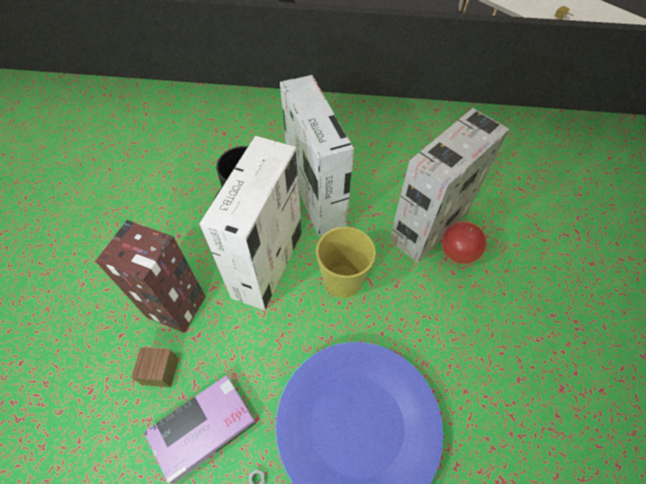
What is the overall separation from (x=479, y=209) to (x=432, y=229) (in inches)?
7.51

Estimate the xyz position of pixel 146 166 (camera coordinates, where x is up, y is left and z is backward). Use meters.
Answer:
(0.150, 0.350, -0.848)

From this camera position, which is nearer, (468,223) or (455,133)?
(455,133)

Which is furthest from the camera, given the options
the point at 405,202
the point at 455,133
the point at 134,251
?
the point at 405,202

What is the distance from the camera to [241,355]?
648mm

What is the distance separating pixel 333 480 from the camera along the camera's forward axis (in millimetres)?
554

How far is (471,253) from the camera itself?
687 millimetres

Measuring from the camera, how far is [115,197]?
0.807 m

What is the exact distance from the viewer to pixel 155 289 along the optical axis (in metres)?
0.543

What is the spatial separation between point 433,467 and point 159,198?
2.092 ft

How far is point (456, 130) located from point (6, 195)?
2.679 feet

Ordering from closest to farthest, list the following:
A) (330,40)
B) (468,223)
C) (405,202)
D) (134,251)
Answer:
(134,251) < (405,202) < (468,223) < (330,40)

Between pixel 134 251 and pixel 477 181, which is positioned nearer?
pixel 134 251

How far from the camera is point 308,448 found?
57.4cm

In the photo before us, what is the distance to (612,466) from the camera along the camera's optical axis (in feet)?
1.875

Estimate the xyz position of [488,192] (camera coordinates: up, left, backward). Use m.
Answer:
(0.095, -0.316, -0.819)

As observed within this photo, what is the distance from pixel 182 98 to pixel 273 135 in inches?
9.45

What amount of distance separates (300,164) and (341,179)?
10.0 cm

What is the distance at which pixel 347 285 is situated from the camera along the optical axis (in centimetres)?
64.3

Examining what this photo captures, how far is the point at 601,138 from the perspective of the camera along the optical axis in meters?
0.897

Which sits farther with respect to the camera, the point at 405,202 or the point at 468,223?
the point at 468,223

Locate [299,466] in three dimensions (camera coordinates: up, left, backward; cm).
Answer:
(-29.2, 3.0, -55.6)

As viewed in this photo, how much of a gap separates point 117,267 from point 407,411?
0.430 m
